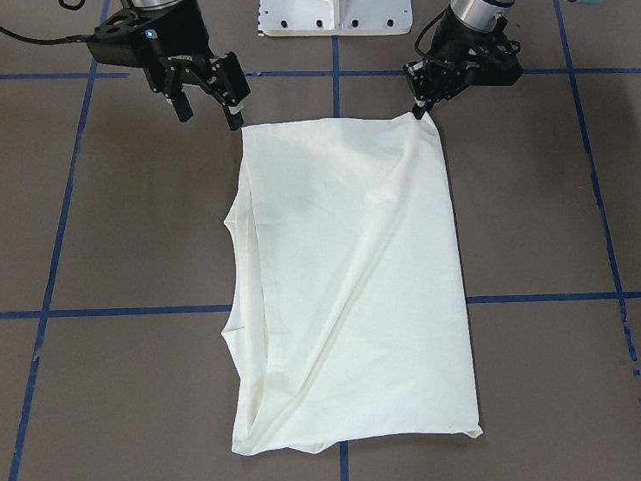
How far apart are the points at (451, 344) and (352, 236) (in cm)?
20.9
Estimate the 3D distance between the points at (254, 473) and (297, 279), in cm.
25.6
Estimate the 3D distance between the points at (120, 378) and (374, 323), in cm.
33.9
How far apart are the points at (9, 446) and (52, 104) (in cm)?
51.8
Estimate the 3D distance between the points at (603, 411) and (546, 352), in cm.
10.3
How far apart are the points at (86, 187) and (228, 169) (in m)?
0.208
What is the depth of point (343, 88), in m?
0.988
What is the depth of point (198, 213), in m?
0.886
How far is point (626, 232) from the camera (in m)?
0.900
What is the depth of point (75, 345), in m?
0.795
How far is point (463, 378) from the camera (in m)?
0.779
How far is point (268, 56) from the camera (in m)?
1.011
